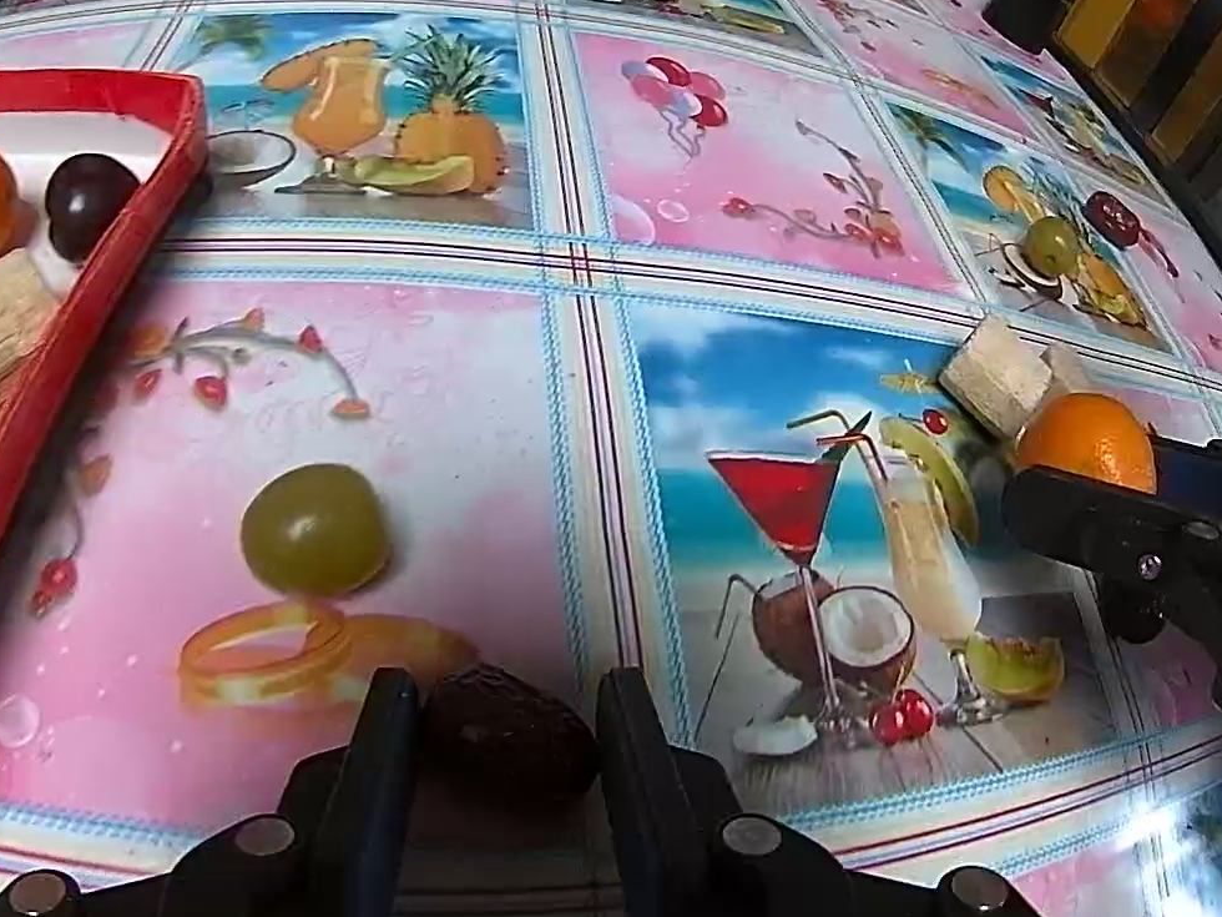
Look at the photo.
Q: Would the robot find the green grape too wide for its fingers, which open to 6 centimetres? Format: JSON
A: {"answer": false}
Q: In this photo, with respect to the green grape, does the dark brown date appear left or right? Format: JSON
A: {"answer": "right"}
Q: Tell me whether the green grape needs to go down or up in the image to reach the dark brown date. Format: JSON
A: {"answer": "down"}
